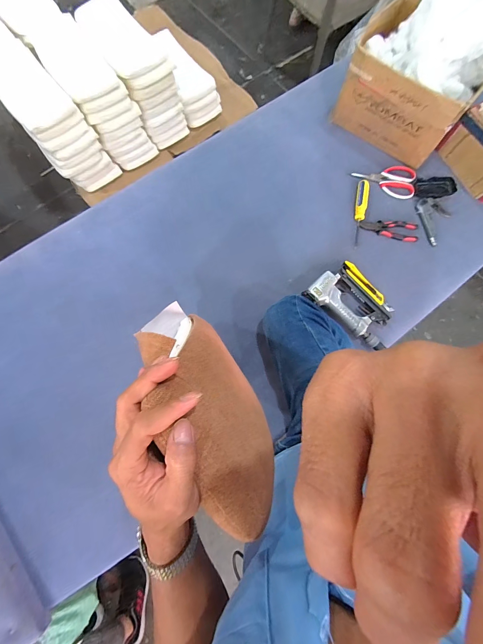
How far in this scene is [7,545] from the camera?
57.4 cm

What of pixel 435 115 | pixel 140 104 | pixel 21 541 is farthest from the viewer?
pixel 140 104

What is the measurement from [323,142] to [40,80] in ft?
3.917

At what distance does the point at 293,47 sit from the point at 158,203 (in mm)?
2140

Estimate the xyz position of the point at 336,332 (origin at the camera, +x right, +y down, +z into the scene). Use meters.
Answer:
(0.206, 0.023, 0.616)

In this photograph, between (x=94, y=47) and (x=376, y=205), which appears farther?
(x=94, y=47)

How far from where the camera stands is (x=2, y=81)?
1.154 meters

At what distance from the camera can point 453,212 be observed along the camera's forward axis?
31.07 inches

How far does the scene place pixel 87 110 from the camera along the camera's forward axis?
1166 millimetres

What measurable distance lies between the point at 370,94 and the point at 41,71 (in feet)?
4.281

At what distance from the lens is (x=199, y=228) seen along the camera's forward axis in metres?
0.783

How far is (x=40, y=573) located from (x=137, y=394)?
646mm

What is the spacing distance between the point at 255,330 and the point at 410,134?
65.9 cm

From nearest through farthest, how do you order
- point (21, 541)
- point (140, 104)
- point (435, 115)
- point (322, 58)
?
point (21, 541) < point (435, 115) < point (140, 104) < point (322, 58)

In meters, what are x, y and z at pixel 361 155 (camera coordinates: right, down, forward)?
(0.346, -0.478, 0.820)

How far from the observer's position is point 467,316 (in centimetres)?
155.7

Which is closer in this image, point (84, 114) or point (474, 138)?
point (474, 138)

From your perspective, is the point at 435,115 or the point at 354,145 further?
the point at 354,145

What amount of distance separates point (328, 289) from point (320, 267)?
7.3 cm

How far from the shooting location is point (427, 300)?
2.453ft

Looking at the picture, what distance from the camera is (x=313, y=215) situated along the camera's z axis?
789 millimetres

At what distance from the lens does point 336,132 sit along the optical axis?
0.838 metres

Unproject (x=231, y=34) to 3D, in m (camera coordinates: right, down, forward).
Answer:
(-0.067, -2.015, 1.999)
